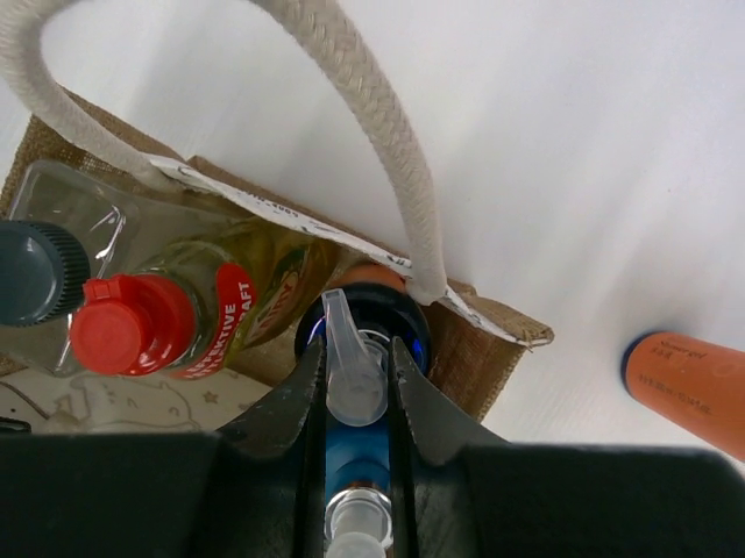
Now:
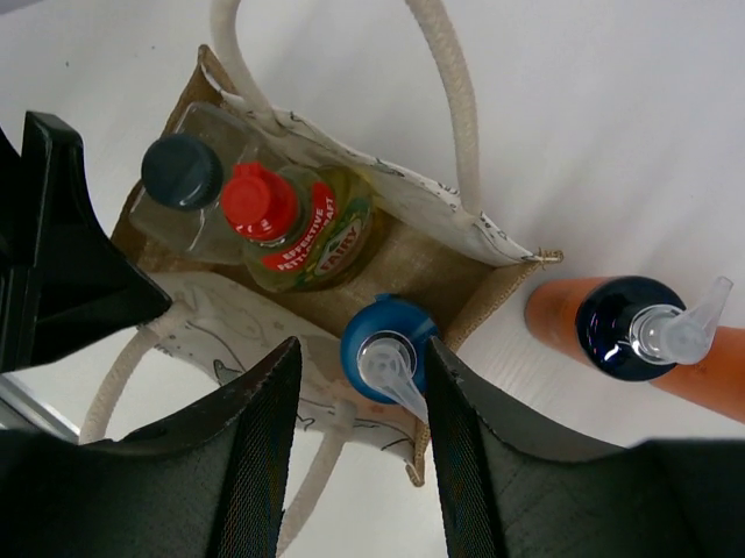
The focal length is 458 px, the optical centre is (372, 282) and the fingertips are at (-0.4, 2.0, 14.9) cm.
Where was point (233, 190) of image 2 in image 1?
[87, 323]
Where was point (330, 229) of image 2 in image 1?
[250, 314]
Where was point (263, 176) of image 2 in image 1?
[131, 295]
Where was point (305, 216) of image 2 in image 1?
[209, 319]
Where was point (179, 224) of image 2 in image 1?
[38, 334]
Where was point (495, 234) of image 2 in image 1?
[466, 316]
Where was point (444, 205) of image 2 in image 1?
[397, 274]
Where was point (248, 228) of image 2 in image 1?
[121, 369]
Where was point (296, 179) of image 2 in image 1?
[189, 267]
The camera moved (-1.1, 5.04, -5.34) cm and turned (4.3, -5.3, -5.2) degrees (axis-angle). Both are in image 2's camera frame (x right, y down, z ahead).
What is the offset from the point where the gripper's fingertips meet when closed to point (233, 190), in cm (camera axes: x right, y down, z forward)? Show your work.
In image 1: (87, 323)
Lens distortion: small
Without the rotation = (87, 323) rotated by (-4.3, 5.3, 5.2) degrees = (137, 332)
Shift in y = 332 - 190 = 142 px
Pixels from centre = 332 - 282 = 50 px
Depth = (focal length * move down - pixels from centre * move ahead) / shift = (458 * 5.04 - 50 * (-5.34)) / 142 = (2308.32 - (-267)) / 142 = 2575.32 / 142 = 18.1 cm
Right of the camera = (x - centre x) * depth / focal length = (233 - 372) * 18.1 / 458 = -5.5 cm
Down from the camera = (y - centre y) * depth / focal length = (190 - 282) * 18.1 / 458 = -3.6 cm
Offset = (right, down, depth) - fingertips = (-5.5, -3.6, 18.1) - (-0.4, 2.0, 14.9) = (-5.1, -5.6, 3.2) cm
Between the fingers? no
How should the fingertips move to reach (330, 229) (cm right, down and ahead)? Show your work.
In image 1: (250, 314)
Lens distortion: small
Without the rotation = (250, 314) rotated by (-4.3, 5.3, 5.2) degrees = (290, 339)
Shift in y = 339 - 229 = 110 px
Pixels from centre = 339 - 282 = 57 px
Depth = (focal length * move down - pixels from centre * move ahead) / shift = (458 * 5.04 - 57 * (-5.34)) / 110 = (2308.32 - (-304.38)) / 110 = 2612.7 / 110 = 23.8 cm
Right of the camera = (x - centre x) * depth / focal length = (330 - 372) * 23.8 / 458 = -2.2 cm
Down from the camera = (y - centre y) * depth / focal length = (229 - 282) * 23.8 / 458 = -2.8 cm
Offset = (right, down, depth) - fingertips = (-2.2, -2.8, 23.8) - (-0.4, 2.0, 14.9) = (-1.8, -4.8, 8.9) cm
Between the fingers? no
